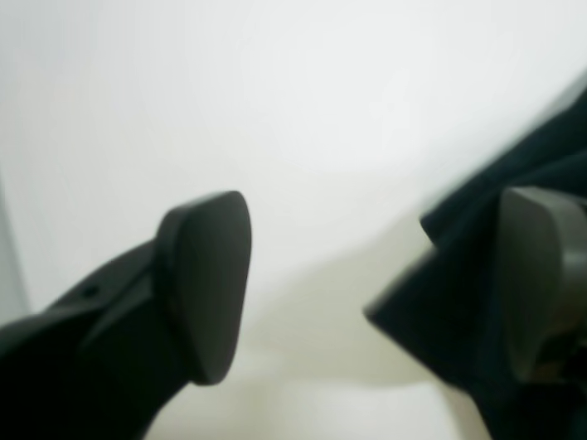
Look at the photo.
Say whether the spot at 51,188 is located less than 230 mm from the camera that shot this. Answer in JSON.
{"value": false}
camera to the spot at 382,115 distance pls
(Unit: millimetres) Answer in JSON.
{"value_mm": 232}
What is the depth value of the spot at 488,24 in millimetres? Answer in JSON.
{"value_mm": 197}
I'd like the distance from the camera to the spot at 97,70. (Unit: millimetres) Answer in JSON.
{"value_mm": 366}
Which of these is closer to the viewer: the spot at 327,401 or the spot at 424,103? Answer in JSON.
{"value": "spot at 424,103"}
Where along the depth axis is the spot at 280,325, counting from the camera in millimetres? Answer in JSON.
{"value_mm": 274}
